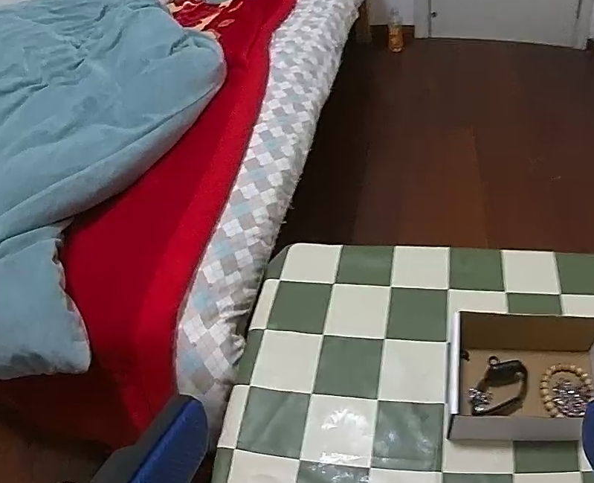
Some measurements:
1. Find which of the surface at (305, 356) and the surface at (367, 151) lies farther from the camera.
The surface at (367, 151).
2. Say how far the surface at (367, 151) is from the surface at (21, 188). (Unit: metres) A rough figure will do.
Approx. 1.18 m.
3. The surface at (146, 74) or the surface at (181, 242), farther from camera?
The surface at (146, 74).
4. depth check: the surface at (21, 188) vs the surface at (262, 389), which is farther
The surface at (21, 188).
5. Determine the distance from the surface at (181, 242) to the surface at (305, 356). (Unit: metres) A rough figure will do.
Approx. 0.25 m.
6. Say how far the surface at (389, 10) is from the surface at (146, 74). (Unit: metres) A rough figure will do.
Approx. 1.74 m.
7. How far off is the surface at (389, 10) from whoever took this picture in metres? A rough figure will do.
Approx. 2.14 m.
